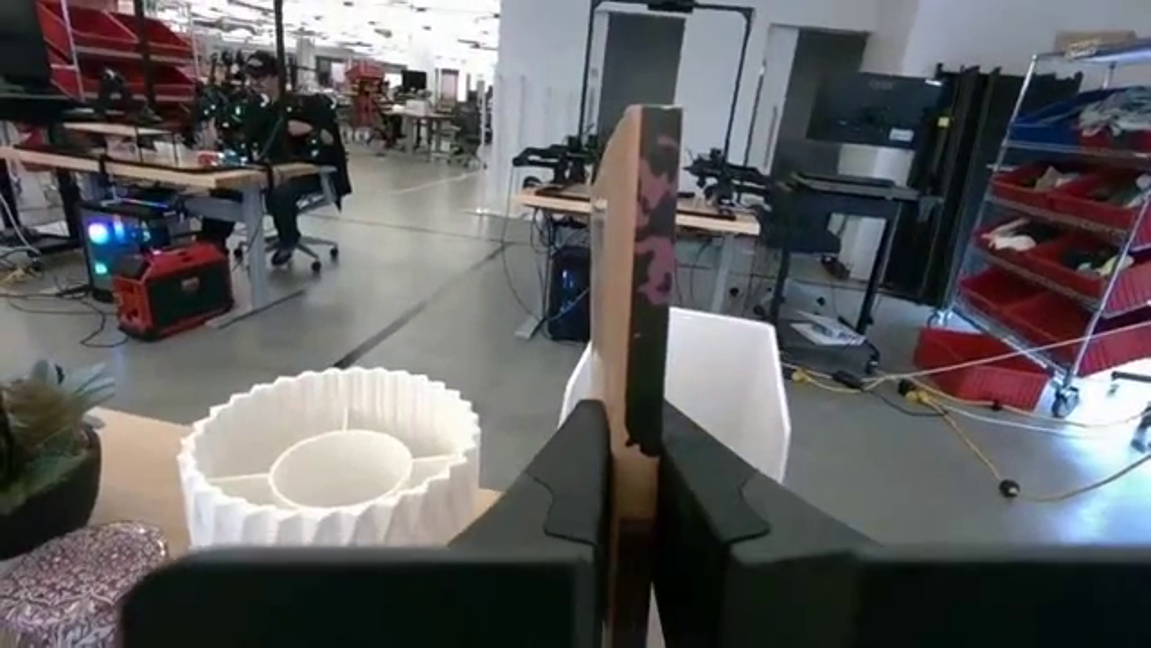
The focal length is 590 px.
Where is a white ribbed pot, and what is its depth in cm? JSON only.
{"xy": [330, 461], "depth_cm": 26.1}
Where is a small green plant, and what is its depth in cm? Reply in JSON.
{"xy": [49, 396], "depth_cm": 28.9}
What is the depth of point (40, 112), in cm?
300.9
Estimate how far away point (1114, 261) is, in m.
2.72
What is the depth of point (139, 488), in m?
0.38
